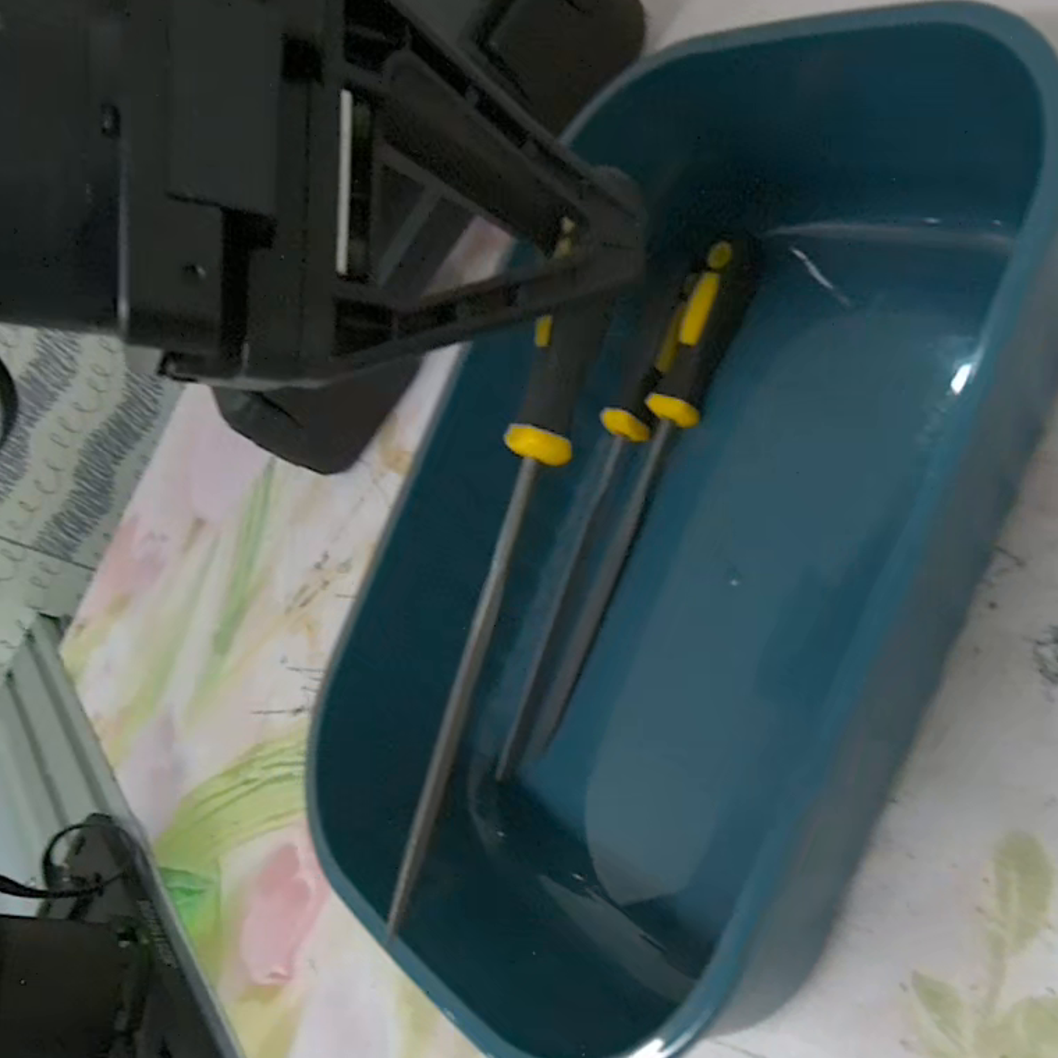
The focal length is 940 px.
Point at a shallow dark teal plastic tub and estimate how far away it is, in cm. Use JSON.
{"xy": [631, 887], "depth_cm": 27.5}
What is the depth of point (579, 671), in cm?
30.9
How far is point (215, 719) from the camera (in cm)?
45.5
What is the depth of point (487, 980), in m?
0.233
